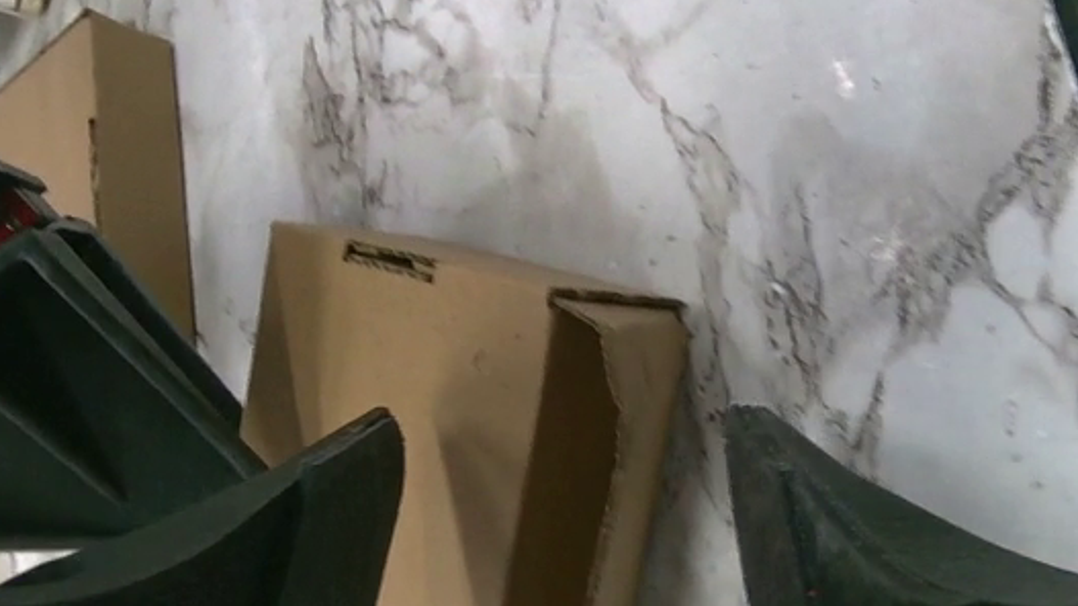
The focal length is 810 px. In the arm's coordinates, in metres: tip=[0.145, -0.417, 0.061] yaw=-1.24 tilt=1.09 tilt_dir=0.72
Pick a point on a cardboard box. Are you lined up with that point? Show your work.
Cardboard box: pixel (524, 377)
Spot straight below the gripper: (564, 425)
Error right in the image ≈ -0.002 m
Error up in the image ≈ 0.009 m
Image right, in the arm's axes = (cos(yaw), sin(yaw)) = (cos(-1.24), sin(-1.24)) = (0.325, -0.946)
Image up, in the arm's axes = (-sin(yaw), cos(yaw)) = (0.946, 0.325)
Move = error right × image right + error up × image up = -0.002 × (0.325, -0.946) + 0.009 × (0.946, 0.325) = (0.008, 0.005) m
Target = tip + move = (0.145, -0.417) + (0.008, 0.005) = (0.153, -0.412) m
Length of the move = √(0.008² + 0.005²) = 0.009 m
Lined up (within 0.02 m)? 0.009 < 0.02, so yes
